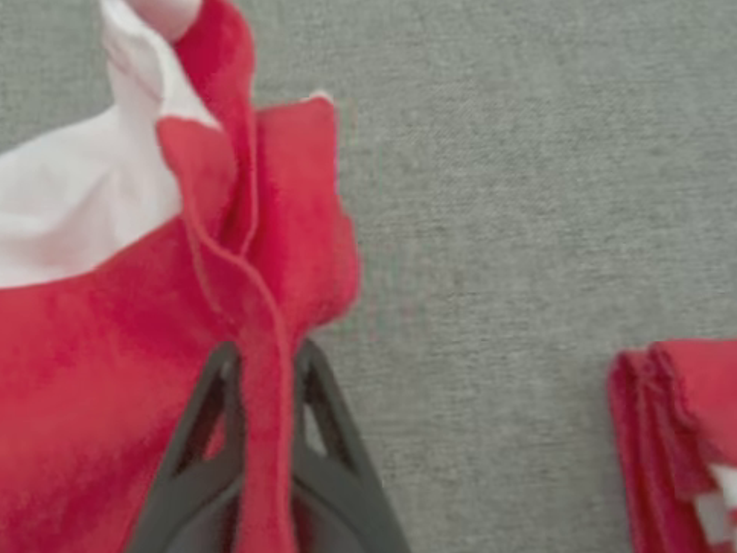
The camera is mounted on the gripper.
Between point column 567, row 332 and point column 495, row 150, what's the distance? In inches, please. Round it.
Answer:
2 inches
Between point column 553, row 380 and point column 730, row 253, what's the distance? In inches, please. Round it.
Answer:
2 inches
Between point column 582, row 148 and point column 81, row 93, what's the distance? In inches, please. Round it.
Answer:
5 inches
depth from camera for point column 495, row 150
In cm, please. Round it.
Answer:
20 centimeters
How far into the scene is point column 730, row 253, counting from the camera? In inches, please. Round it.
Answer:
8 inches
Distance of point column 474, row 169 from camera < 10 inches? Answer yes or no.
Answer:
yes
